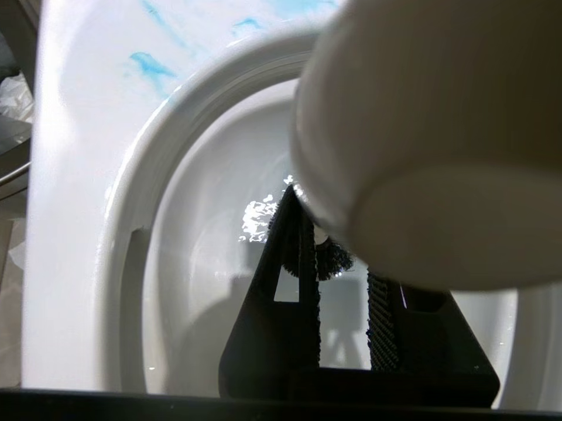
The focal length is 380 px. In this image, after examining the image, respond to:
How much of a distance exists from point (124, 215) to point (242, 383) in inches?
7.19

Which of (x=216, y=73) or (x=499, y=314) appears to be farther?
(x=499, y=314)

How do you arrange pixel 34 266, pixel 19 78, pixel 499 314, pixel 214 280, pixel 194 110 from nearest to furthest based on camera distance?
pixel 34 266 → pixel 194 110 → pixel 499 314 → pixel 214 280 → pixel 19 78

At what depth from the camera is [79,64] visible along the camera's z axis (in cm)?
22.6

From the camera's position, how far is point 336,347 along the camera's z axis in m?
0.359

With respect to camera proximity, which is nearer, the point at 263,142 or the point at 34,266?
the point at 34,266

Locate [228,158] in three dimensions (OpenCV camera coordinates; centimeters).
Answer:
(-4.3, -4.2, 31.2)

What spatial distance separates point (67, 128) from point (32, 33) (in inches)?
8.07

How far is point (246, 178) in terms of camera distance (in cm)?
33.8

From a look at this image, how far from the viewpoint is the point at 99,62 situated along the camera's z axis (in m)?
0.226

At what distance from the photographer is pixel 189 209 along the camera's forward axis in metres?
0.306

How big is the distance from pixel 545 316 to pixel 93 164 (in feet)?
1.005

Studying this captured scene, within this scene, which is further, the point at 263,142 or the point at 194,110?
the point at 263,142

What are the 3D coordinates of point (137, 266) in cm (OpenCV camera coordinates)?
(-9.7, 3.7, 26.0)

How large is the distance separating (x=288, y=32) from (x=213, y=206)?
0.155m

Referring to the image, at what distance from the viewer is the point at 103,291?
8.69 inches

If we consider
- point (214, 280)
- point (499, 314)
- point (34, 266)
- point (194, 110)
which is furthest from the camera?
point (214, 280)

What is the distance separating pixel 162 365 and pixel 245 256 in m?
0.118

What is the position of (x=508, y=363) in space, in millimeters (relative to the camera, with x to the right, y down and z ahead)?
(170, 116, 274)

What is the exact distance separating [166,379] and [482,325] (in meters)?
0.246

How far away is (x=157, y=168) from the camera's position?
25.0cm

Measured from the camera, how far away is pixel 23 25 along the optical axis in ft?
1.174

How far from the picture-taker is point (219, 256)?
1.118 feet
